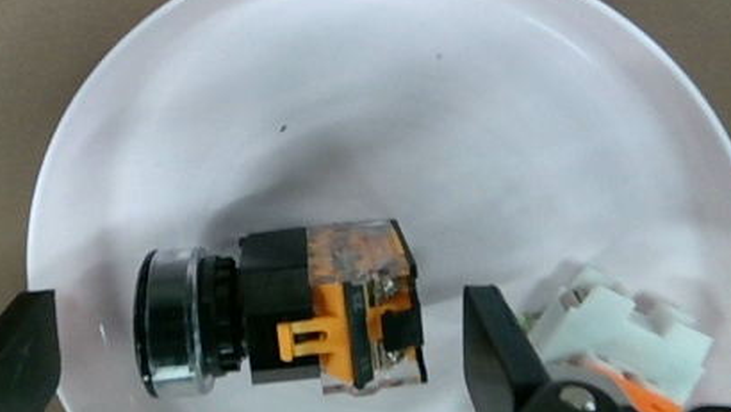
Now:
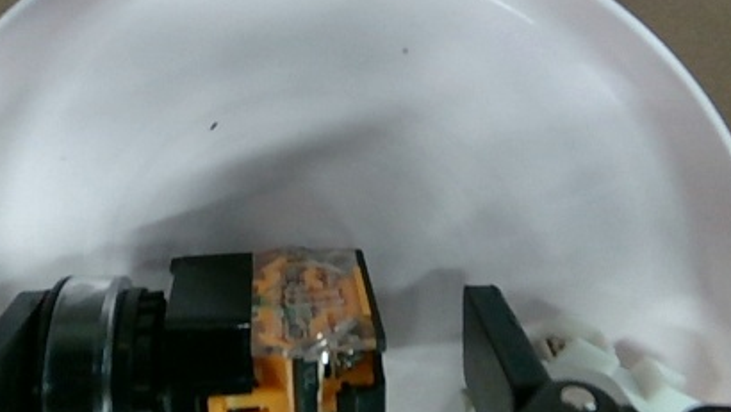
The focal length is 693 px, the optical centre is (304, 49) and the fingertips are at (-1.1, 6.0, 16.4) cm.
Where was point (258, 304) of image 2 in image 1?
[312, 256]
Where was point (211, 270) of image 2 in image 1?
[272, 240]
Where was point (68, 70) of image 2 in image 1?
[161, 91]
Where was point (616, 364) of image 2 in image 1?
[633, 309]
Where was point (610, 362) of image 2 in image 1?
[628, 307]
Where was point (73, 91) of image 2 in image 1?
[165, 108]
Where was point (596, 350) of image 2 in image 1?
[616, 296]
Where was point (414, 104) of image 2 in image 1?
[447, 100]
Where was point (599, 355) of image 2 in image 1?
[619, 301]
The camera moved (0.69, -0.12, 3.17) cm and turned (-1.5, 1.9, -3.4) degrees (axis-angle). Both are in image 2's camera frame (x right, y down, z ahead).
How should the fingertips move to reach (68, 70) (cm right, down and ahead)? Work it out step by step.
Same point in image 1: (161, 91)
Lens distortion: small
Corrected for the turn = (161, 91) rotated by (1.5, -1.9, 3.4) degrees = (135, 64)
Parallax in x = 135 − 68 = 67 px
Pixels from centre = 135 − 304 = -169 px
Depth = (focal length × move right − pixels from centre × move ahead) ÷ parallax = (693 × 0.69 − (-169) × 3.17) ÷ 67 = (478.17 − (-535.73)) ÷ 67 = 1013.9 ÷ 67 = 15.1 cm
Right of the camera = (x − centre x) × depth ÷ focal length = (68 − 304) × 15.1 ÷ 693 = -5.1 cm
Down from the camera = (y − centre y) × depth ÷ focal length = (70 − 49) × 15.1 ÷ 693 = 0.5 cm
Offset = (right, down, depth) − fingertips = (-5.1, 0.5, 15.1) − (-1.1, 6.0, 16.4) = (-4.0, -5.5, -1.3) cm
Between the fingers? no
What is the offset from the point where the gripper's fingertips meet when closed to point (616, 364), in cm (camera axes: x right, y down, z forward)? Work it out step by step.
Same point in image 1: (633, 309)
Lens distortion: small
Corrected for the turn = (633, 309) rotated by (1.5, -1.9, 3.4) degrees = (587, 303)
Parallax in y = 303 − 364 = -61 px
Pixels from centre = 303 − 49 = 254 px
Depth = (focal length × move down − pixels from centre × move ahead) ÷ parallax = (693 × (-0.12) − 254 × 3.17) ÷ (-61) = (-83.16 − 805.18) ÷ (-61) = -888.34 ÷ (-61) = 14.6 cm
Right of the camera = (x − centre x) × depth ÷ focal length = (616 − 304) × 14.6 ÷ 693 = 6.6 cm
Down from the camera = (y − centre y) × depth ÷ focal length = (364 − 49) × 14.6 ÷ 693 = 6.6 cm
Offset = (right, down, depth) − fingertips = (6.6, 6.6, 14.6) − (-1.1, 6.0, 16.4) = (7.7, 0.6, -1.8) cm
Between the fingers? no
